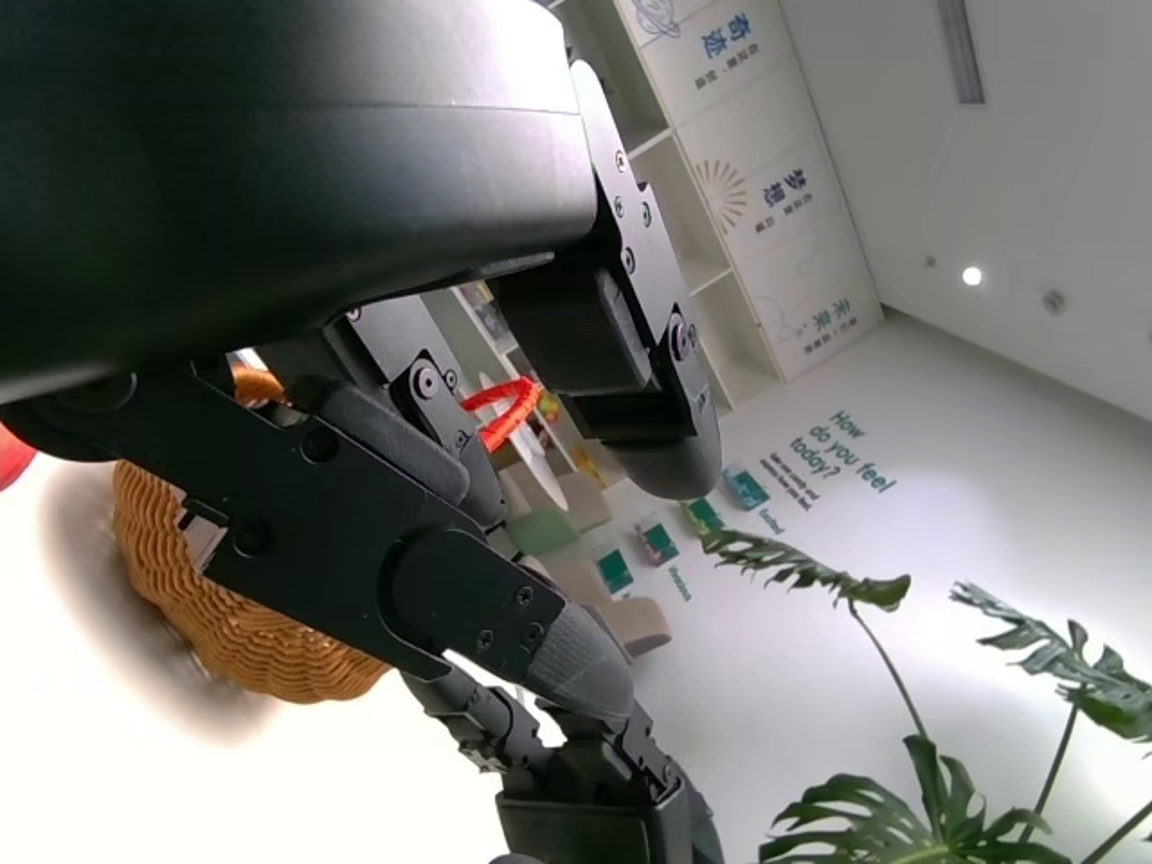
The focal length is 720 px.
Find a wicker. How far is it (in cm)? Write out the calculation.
Location: (242, 639)
Opposite edges: (115, 515), (337, 699)
Size in pixels = sqrt((337 - 115)^2 + (699 - 515)^2) = 288 px
Actual size ≈ 14.0 cm
Distance from the camera = focal length * actual size / size in pixels = 720 * 14.0 / 288 = 35.0 cm
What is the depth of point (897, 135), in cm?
312.3
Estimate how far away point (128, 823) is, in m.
0.29
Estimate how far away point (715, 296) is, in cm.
408.8
